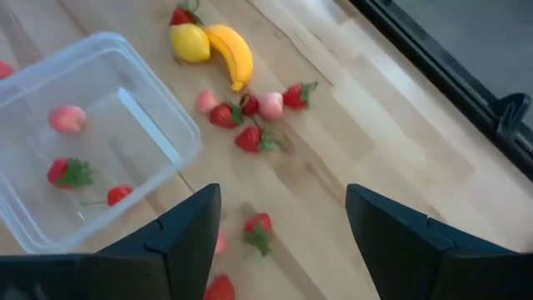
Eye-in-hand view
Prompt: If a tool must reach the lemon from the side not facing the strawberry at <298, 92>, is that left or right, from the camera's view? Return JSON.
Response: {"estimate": "left"}

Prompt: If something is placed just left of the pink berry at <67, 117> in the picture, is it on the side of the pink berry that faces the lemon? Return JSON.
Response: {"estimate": "no"}

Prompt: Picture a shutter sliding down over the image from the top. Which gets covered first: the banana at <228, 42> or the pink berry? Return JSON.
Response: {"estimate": "the banana"}

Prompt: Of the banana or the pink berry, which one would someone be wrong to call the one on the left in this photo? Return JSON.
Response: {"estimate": "the banana"}

